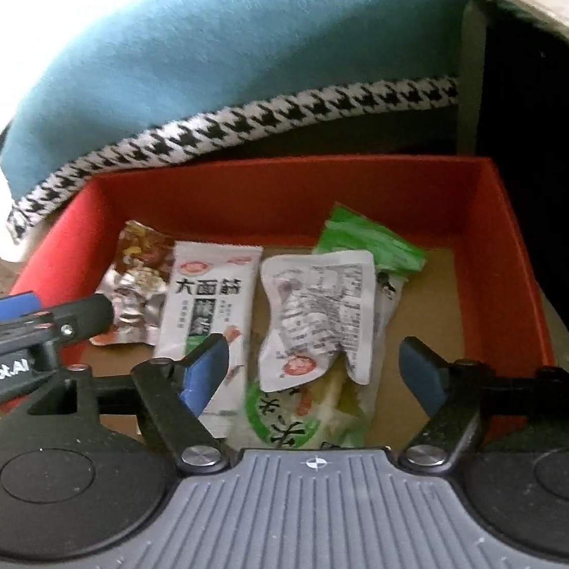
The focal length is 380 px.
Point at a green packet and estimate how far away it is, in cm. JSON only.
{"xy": [368, 242], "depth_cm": 22.6}
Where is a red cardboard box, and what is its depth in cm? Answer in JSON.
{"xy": [296, 188], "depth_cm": 23.4}
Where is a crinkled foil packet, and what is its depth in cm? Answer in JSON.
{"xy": [138, 282], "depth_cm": 23.3}
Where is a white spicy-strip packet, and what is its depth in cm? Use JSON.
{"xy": [208, 303], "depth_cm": 22.6}
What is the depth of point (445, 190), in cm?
22.0
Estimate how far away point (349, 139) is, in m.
0.256
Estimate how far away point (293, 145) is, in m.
0.245
